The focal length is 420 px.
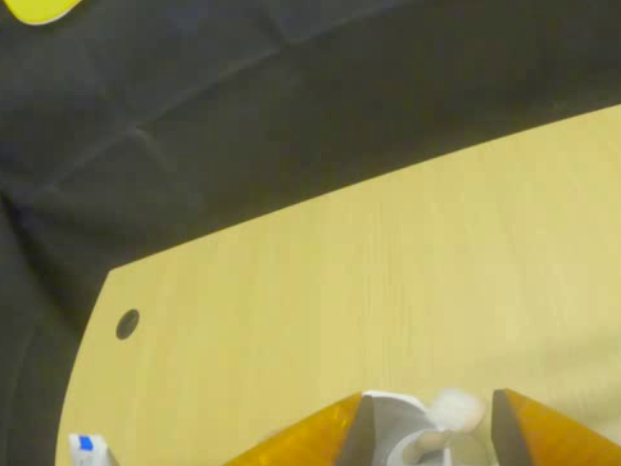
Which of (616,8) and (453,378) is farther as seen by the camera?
(616,8)

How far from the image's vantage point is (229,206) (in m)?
0.737

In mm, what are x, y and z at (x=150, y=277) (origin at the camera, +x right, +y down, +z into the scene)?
(-262, 76, 647)

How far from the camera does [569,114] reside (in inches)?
18.95

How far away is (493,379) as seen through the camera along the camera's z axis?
255 millimetres

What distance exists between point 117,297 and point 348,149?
0.476 metres

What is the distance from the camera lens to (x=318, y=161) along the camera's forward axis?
632 mm

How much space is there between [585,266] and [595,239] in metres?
0.032

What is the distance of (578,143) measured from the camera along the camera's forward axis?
1.217 feet

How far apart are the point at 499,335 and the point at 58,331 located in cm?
134.5

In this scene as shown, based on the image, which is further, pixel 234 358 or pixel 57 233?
pixel 57 233

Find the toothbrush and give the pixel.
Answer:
(447, 420)

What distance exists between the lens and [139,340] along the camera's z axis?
21.03 inches

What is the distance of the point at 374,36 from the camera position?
473 mm

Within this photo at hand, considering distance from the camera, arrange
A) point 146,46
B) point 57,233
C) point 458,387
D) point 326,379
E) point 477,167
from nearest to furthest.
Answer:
point 458,387, point 326,379, point 477,167, point 146,46, point 57,233

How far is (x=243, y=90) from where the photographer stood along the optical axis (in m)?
0.573

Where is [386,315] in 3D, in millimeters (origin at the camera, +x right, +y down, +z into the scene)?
(64, 79, 349)

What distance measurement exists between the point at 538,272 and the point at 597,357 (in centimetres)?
9.6
